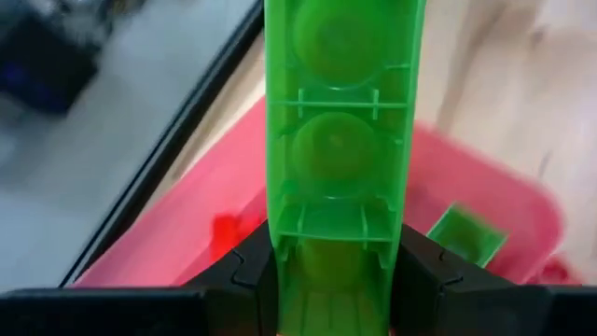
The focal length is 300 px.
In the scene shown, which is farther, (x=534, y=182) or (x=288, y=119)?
(x=534, y=182)

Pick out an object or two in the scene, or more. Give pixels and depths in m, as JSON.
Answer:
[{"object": "green brick", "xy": [340, 140], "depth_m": 0.075}]

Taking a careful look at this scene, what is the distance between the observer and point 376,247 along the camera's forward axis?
0.266 ft

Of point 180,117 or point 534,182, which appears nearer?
point 534,182

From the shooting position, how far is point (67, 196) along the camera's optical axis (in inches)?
68.81

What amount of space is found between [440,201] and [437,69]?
0.121 m

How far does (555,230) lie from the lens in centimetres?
13.2

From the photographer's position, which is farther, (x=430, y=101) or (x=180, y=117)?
(x=180, y=117)

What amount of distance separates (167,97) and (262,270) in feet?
6.448

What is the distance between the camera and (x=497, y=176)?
149 mm

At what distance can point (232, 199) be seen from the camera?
249mm

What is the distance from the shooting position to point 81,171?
5.910 feet

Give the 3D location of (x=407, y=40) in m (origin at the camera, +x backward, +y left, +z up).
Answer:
(-0.068, -0.024, 0.030)

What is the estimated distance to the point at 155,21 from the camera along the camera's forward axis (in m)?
2.248

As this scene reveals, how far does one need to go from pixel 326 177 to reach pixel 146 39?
2565 mm

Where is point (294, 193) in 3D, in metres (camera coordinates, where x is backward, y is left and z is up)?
(-0.082, 0.002, -0.006)

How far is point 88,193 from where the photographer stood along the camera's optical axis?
169.5cm

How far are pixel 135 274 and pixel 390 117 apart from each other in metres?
0.228
